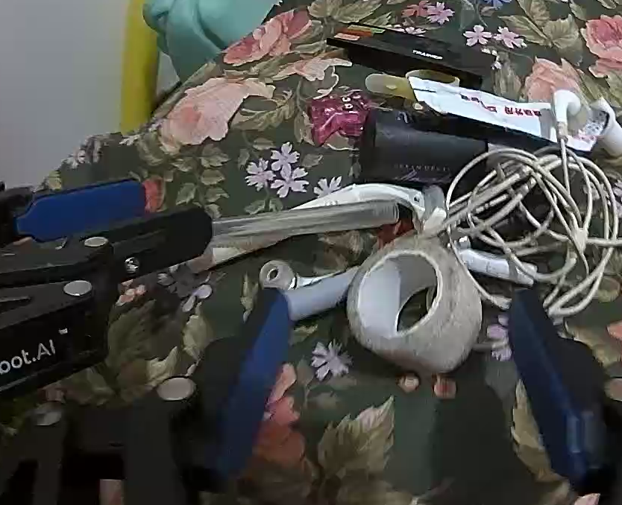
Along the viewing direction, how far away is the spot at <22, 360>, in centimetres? Approximately 8.2 cm.
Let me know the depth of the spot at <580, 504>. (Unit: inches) I'd say 5.0 in.
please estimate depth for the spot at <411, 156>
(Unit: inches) 6.0 in.
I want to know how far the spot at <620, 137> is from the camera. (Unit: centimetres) Somewhere near 16.0 cm.
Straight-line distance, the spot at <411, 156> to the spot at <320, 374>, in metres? Around 0.081 m, point to point.
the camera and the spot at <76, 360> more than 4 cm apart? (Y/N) Y
